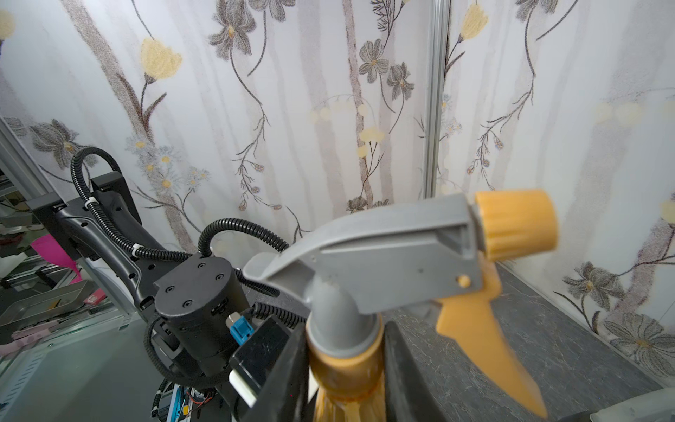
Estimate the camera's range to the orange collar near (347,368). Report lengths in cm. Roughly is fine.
approx. 8 cm
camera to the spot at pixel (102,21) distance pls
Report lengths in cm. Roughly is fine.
approx. 47 cm
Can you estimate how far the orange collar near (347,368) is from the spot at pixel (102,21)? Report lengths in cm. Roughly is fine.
approx. 73 cm
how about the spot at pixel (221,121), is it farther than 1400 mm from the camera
no
